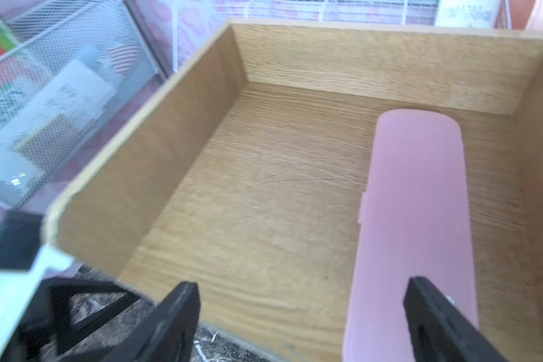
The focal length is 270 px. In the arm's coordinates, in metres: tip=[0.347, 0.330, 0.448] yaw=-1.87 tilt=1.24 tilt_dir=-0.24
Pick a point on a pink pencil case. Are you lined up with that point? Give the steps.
Pink pencil case: pixel (414, 209)
Going straight down, the gripper lands at: (323, 354)
Error right in the picture ≈ 0.075 m
Error up in the picture ≈ 0.082 m
Picture right, in the arm's axes = (cos(yaw), sin(yaw)) = (cos(-1.87), sin(-1.87)) = (-0.295, -0.956)
Picture up, in the arm's axes = (-sin(yaw), cos(yaw)) = (0.956, -0.295)
Move = error right · picture right + error up · picture up = 0.075 · (-0.295, -0.956) + 0.082 · (0.956, -0.295) = (0.056, -0.096) m
New position = tip + move = (0.347, 0.330) + (0.056, -0.096) = (0.403, 0.234) m
Distance to move = √(0.056² + (-0.096)²) = 0.111 m
Lined up (within 0.02 m)? 0.111 ≥ 0.02, so no
